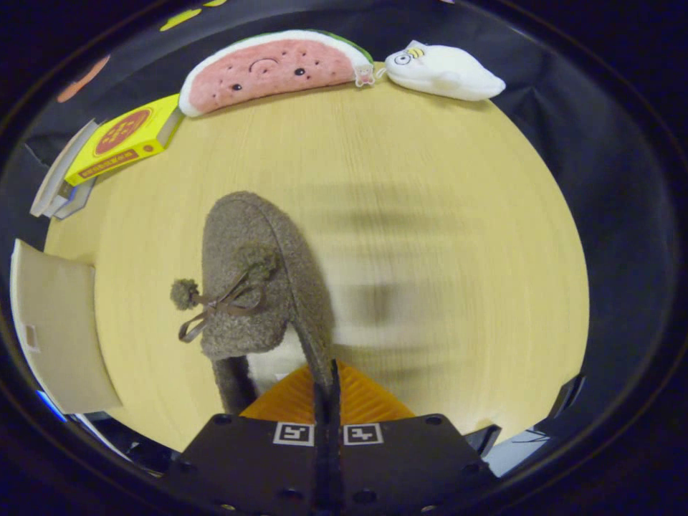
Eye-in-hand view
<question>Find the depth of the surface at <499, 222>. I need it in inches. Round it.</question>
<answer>8 inches</answer>
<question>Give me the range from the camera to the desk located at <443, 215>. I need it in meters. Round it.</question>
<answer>0.21 meters</answer>
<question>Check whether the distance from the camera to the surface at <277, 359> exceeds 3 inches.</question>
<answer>yes</answer>
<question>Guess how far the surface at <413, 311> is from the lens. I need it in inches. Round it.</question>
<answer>7 inches</answer>
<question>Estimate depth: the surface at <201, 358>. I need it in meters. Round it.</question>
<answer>0.16 meters</answer>
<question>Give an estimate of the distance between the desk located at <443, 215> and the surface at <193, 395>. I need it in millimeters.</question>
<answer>327 millimeters</answer>
